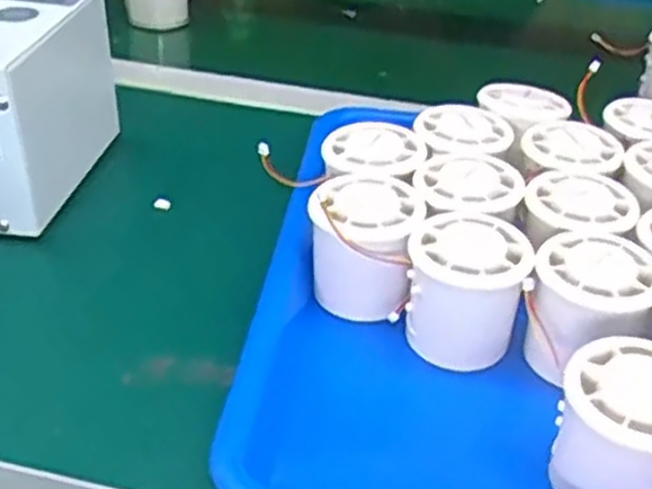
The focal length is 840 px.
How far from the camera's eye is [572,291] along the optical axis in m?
0.36

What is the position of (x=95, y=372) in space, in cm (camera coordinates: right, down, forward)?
(-11.0, 6.1, 40.9)

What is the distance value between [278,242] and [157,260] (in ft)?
0.23

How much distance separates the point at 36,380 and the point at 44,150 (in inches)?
5.12

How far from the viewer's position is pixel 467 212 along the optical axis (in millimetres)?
411

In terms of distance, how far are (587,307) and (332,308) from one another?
0.426 feet

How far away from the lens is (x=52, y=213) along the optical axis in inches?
19.05

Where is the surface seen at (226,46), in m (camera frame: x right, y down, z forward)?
(-0.161, -0.322, 1.381)

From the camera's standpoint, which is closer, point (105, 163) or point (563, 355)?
point (563, 355)

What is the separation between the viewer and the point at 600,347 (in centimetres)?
33.1

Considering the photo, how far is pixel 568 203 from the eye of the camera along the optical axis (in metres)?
0.41

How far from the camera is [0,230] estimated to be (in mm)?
472

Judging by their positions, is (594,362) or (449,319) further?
(449,319)

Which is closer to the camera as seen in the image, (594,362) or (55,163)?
(594,362)

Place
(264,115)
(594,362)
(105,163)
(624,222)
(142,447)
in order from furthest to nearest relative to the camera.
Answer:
1. (264,115)
2. (105,163)
3. (624,222)
4. (142,447)
5. (594,362)

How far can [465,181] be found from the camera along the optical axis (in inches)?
16.85

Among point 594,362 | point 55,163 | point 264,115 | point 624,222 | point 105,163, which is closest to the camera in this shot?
point 594,362

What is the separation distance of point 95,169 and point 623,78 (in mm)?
414

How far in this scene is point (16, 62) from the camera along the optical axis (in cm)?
42.2

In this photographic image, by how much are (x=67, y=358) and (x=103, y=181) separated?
14.8 cm

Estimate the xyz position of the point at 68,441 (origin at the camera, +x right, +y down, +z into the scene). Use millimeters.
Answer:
(-114, 87, 380)

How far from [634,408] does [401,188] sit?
16.8 centimetres

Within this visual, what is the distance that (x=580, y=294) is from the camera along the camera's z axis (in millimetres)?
361
